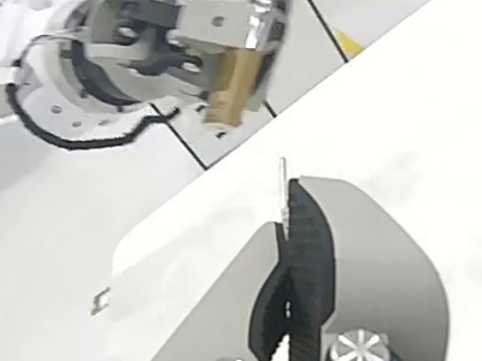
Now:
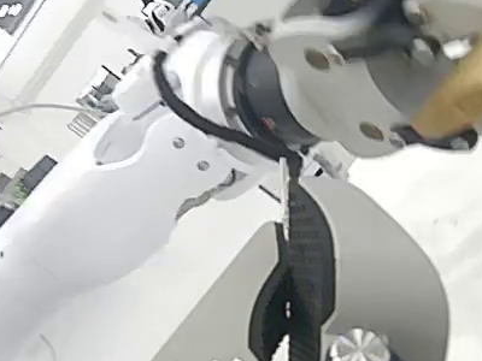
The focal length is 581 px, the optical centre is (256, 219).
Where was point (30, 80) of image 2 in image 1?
out of view
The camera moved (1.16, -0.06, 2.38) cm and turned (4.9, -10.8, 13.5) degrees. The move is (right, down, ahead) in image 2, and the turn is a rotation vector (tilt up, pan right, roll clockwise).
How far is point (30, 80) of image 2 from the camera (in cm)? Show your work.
Match in image 1: out of view, so can't triangulate
Depth by eye: about 607.9 cm
